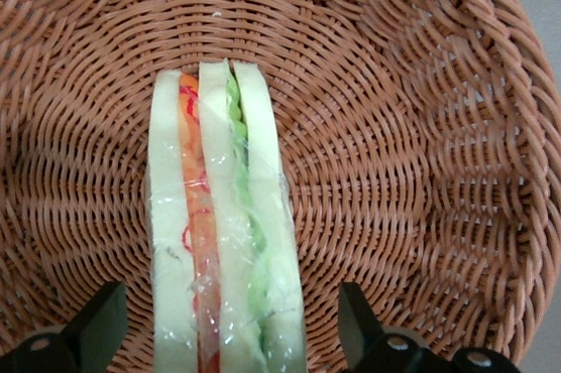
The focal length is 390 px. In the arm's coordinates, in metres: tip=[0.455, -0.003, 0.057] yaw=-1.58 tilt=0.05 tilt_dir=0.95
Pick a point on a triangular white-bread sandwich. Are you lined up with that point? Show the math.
Triangular white-bread sandwich: at (221, 241)
Going straight down, the gripper lands at: (235, 291)
Error right in the picture ≈ 0.000 m
Error up in the picture ≈ 0.033 m
Picture right, in the arm's axes = (cos(yaw), sin(yaw)) = (cos(-1.58), sin(-1.58)) = (-0.009, -1.000)
Picture up, in the arm's axes = (-sin(yaw), cos(yaw)) = (1.000, -0.009)
Move = error right × picture right + error up × picture up = 0.000 × (-0.009, -1.000) + 0.033 × (1.000, -0.009) = (0.033, 0.000) m
Target = tip + move = (0.455, -0.003) + (0.033, 0.000) = (0.488, -0.003) m
Length of the move = √(0.033² + 0.000²) = 0.033 m
Lined up (within 0.02 m)? 0.033 ≥ 0.02, so no
